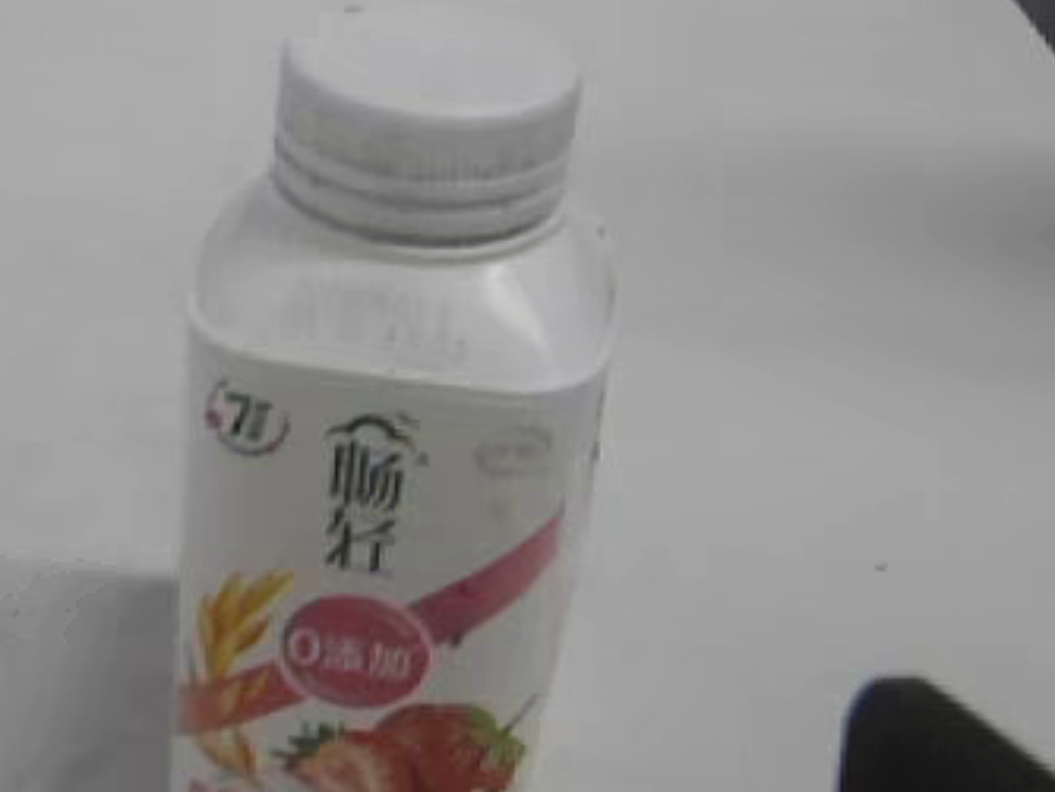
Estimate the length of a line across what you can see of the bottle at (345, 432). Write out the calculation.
Real size: about 5.6 cm
Edge pixels: (187, 409), (593, 470)
Size in the image = sqrt((593 - 187)^2 + (470 - 409)^2) = 411 px
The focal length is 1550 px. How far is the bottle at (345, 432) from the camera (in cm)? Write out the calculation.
Depth = focal length * real size / size in the image = 1550 * 5.6 / 411 = 21.1 cm
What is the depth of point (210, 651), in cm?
22.2
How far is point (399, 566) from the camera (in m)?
0.208
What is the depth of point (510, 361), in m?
0.196
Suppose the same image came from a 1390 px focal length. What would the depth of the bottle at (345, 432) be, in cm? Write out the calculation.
Depth = focal length * real size / size in the image = 1390 * 5.6 / 411 = 18.9 cm
